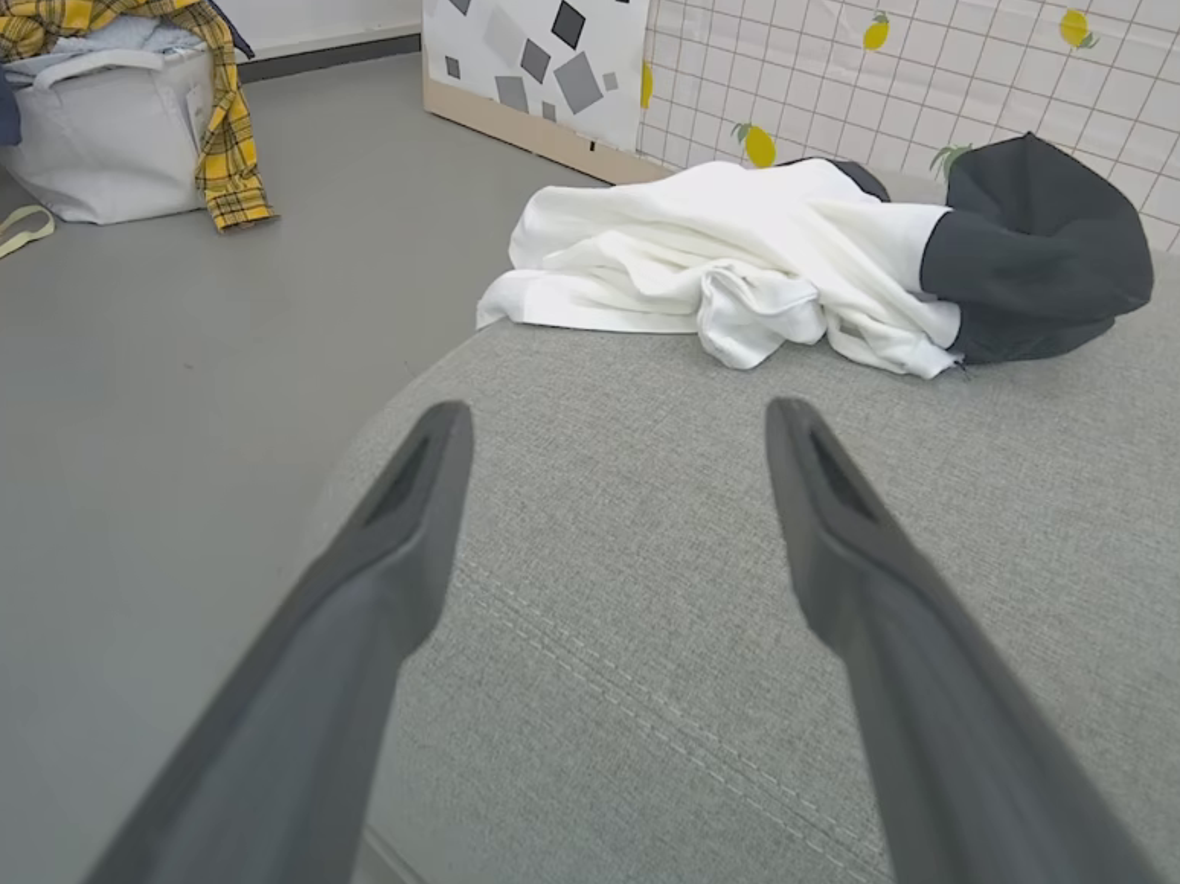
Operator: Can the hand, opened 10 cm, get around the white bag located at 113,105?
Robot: Nope.
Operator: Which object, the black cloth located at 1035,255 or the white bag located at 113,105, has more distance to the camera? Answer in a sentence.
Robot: As for the black cloth located at 1035,255 and the white bag located at 113,105, the farther away is the white bag.
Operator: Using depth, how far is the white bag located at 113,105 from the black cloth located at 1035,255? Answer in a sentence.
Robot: A straight line from the white bag located at 113,105 to the black cloth located at 1035,255 would be 118.3 cm long.
